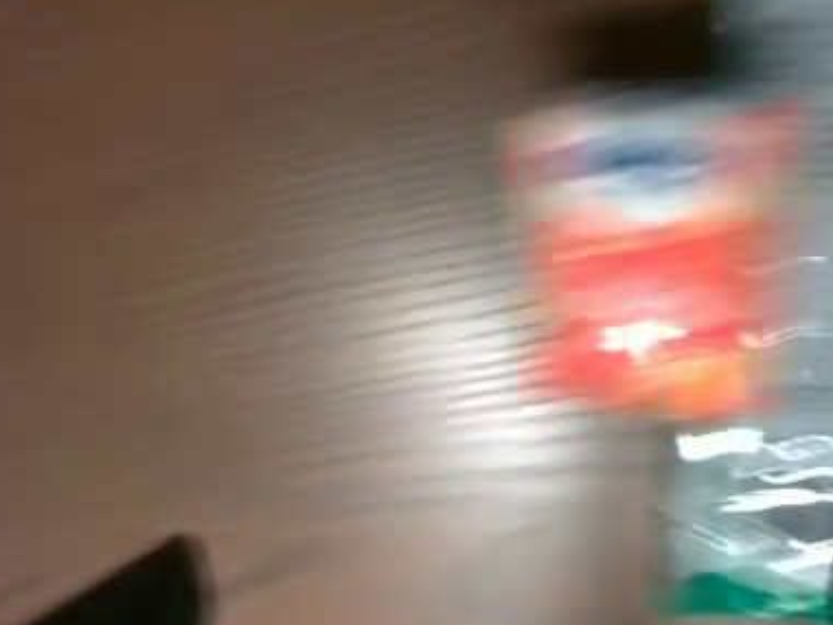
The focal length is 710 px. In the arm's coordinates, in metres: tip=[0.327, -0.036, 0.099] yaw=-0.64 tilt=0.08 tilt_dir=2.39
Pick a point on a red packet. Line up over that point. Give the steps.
Red packet: pixel (645, 183)
Going straight down, the gripper lands at: (540, 334)
Offset right in the image ≈ 0.021 m
Offset up in the image ≈ 0.038 m
Image right, in the arm's axes = (cos(yaw), sin(yaw)) = (cos(-0.64), sin(-0.64)) = (0.802, -0.597)
Image up, in the arm's axes = (-sin(yaw), cos(yaw)) = (0.597, 0.802)
Move = offset right * image right + offset up * image up = 0.021 * (0.802, -0.597) + 0.038 * (0.597, 0.802) = (0.040, 0.018) m
Target = tip + move = (0.327, -0.036) + (0.040, 0.018) = (0.367, -0.018) m
Length of the move = sqrt(0.040^2 + 0.018^2) = 0.044 m
Lined up before the move (within 0.02 m)? 0.044 >= 0.02, so no
